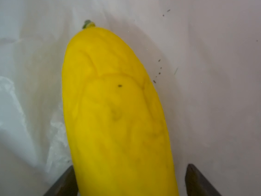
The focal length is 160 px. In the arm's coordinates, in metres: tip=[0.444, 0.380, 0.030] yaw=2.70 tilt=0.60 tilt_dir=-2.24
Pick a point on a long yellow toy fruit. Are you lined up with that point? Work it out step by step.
Long yellow toy fruit: pixel (119, 117)
Going straight down, the gripper lands at: (129, 173)
Gap right in the picture ≈ -0.009 m
Gap up in the picture ≈ 0.033 m
Picture right, in the arm's axes = (cos(yaw), sin(yaw)) = (cos(2.70), sin(2.70)) = (-0.904, 0.427)
Picture up, in the arm's axes = (-sin(yaw), cos(yaw)) = (-0.427, -0.904)
Move = gap right × picture right + gap up × picture up = -0.009 × (-0.904, 0.427) + 0.033 × (-0.427, -0.904) = (-0.006, -0.034) m
New position = tip + move = (0.444, 0.380) + (-0.006, -0.034) = (0.438, 0.346) m
Distance to move = √((-0.006)² + (-0.034)²) = 0.035 m
Lined up (within 0.02 m)? 0.035 ≥ 0.02, so no
